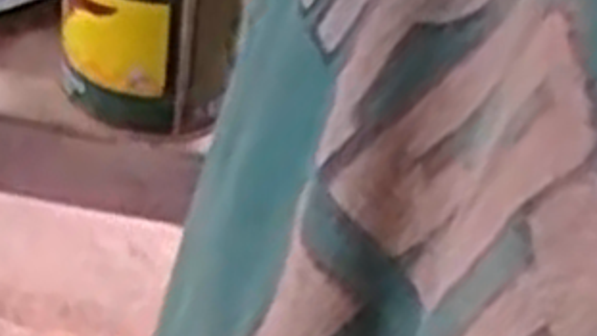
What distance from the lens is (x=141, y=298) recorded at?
1865 millimetres

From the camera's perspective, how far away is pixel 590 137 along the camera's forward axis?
0.710ft

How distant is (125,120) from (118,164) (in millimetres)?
30

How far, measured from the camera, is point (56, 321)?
5.898ft

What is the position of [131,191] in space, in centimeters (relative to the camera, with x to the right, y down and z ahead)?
(-9.8, 1.4, 86.9)

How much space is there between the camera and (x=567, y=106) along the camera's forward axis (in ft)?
0.724

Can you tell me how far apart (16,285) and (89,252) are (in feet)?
0.329

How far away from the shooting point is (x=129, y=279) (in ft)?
6.110

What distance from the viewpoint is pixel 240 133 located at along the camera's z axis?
13.85 inches

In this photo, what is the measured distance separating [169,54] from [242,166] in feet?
1.549

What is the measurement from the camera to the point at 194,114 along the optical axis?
0.836 metres

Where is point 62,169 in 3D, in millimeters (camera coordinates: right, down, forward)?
(-138, 1, 865)

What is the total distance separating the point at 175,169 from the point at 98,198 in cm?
6.5

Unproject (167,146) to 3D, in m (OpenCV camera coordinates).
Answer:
(-0.074, -0.012, 0.838)

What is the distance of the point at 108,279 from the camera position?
1858mm

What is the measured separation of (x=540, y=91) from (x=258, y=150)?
124mm

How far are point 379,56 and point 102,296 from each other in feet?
5.231

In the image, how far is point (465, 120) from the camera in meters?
0.275
